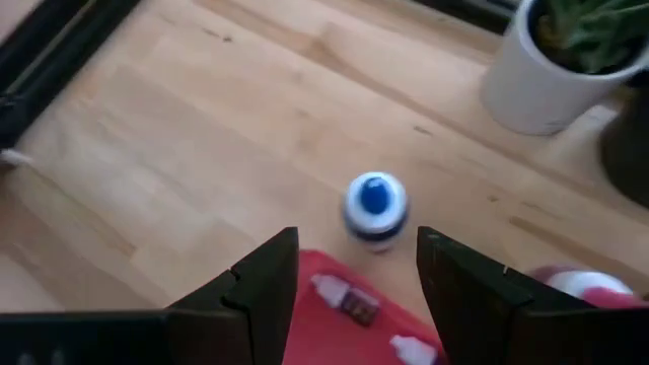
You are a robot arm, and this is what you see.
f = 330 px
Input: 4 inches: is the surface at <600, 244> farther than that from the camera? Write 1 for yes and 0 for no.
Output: 1
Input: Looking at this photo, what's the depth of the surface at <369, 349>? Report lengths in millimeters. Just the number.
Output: 218
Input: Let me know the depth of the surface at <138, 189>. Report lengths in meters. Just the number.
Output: 0.275
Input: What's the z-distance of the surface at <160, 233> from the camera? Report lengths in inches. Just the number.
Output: 10.3
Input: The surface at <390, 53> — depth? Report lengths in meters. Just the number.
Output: 0.280
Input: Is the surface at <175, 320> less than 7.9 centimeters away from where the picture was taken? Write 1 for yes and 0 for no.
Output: 1
